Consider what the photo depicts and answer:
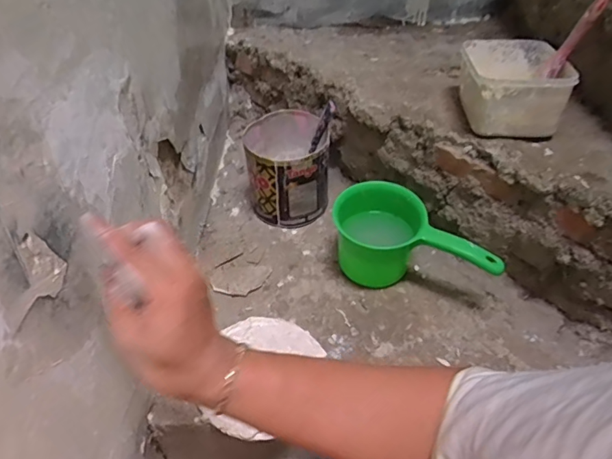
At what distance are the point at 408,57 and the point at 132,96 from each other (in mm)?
587

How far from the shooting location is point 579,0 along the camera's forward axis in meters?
0.712

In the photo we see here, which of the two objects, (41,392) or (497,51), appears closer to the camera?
(41,392)

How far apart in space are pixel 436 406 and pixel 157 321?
212mm

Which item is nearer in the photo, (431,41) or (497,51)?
(497,51)

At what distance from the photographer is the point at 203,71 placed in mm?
821

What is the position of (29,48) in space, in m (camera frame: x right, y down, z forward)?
(-0.207, -0.135, 0.352)

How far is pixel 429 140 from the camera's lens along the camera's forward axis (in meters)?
0.721

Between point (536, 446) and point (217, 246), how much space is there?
609 millimetres

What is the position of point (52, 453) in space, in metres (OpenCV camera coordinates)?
(-0.202, 0.178, 0.374)

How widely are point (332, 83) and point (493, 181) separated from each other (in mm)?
336

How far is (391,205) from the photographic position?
0.722m

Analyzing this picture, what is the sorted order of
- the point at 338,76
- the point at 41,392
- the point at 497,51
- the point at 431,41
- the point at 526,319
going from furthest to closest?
the point at 431,41 > the point at 338,76 > the point at 497,51 > the point at 526,319 > the point at 41,392

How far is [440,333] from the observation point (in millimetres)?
675

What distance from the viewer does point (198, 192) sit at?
778 mm

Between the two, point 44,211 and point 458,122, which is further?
point 458,122

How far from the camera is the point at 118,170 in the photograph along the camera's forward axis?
0.475 meters

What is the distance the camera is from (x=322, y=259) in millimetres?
784

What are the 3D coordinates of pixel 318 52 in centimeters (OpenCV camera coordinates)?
(2.4, -34.5, 91.8)

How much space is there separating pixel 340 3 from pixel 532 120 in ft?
1.762

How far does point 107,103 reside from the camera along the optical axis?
0.462 meters

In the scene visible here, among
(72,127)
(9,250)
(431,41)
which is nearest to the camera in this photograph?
(9,250)

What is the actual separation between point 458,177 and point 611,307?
0.860ft
